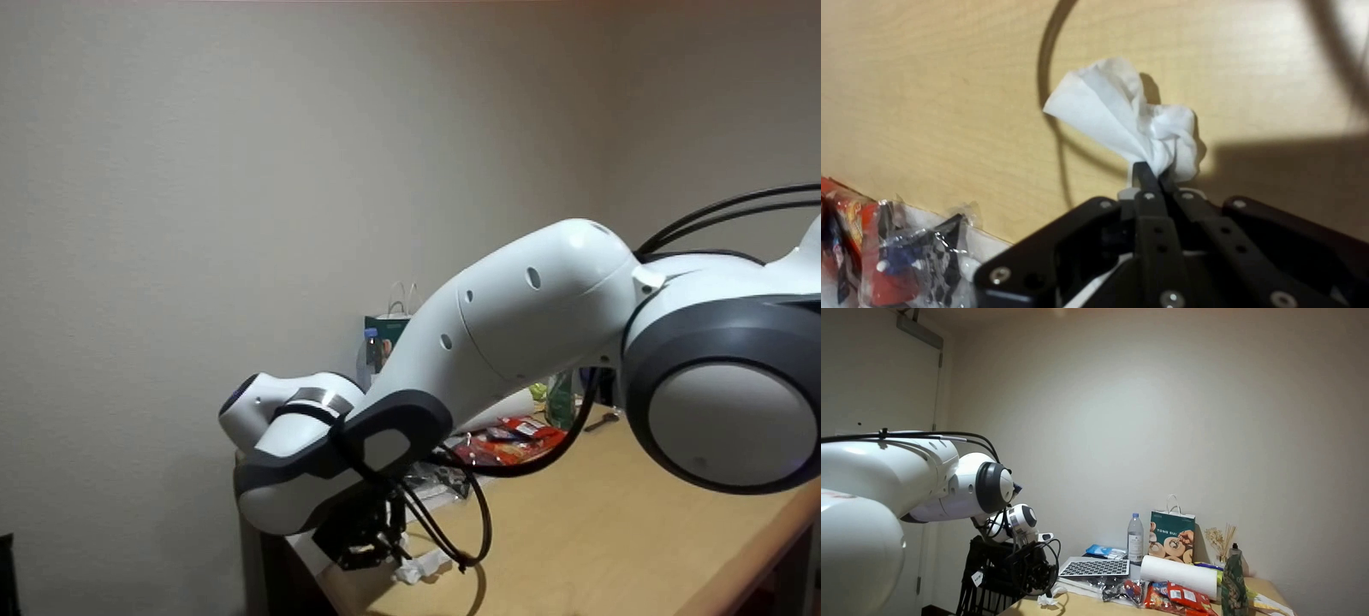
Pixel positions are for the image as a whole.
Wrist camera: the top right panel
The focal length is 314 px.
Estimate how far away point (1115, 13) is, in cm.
17.5
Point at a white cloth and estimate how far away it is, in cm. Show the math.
Pixel: (1112, 104)
Opposite edges: (1067, 73), (1198, 165)
Apparent size = √((1198 - 1067)² + (165 - 73)²) = 160 px
Actual size ≈ 8.2 cm
Depth = focal length · actual size / apparent size = 314 · 8.2 / 160 = 16.1 cm
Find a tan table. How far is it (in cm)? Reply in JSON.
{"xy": [949, 98], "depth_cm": 27.3}
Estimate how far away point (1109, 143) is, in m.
0.16
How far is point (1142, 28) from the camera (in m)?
0.17
